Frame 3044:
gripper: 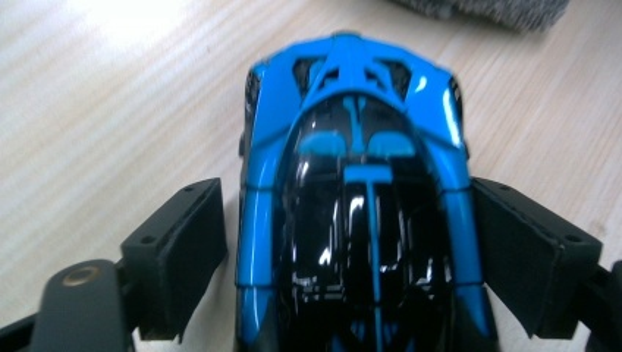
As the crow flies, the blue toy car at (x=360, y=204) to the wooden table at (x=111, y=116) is 4.0 inches.
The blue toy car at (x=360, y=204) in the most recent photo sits 2.9 inches from the camera.
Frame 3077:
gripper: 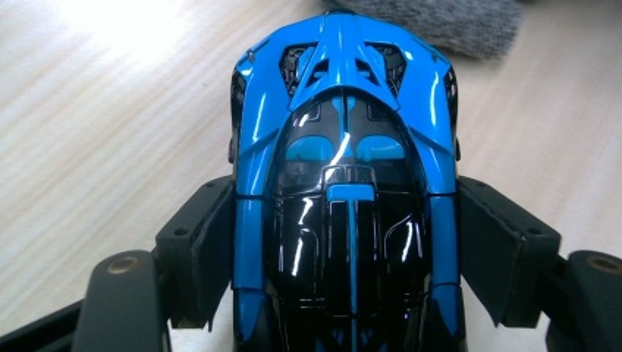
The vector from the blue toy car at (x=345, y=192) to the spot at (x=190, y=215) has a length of 1.4 inches.
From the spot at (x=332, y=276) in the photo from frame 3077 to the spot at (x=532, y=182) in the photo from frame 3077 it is 4.3 inches.
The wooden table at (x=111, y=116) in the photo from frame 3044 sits 4.7 inches from the camera.
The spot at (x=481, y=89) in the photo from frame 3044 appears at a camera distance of 5.1 inches.
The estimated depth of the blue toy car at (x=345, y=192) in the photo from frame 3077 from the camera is 3.0 inches.
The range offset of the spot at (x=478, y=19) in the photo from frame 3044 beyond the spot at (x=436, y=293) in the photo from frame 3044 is 2.8 inches.
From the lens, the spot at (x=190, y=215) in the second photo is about 2.8 inches away.
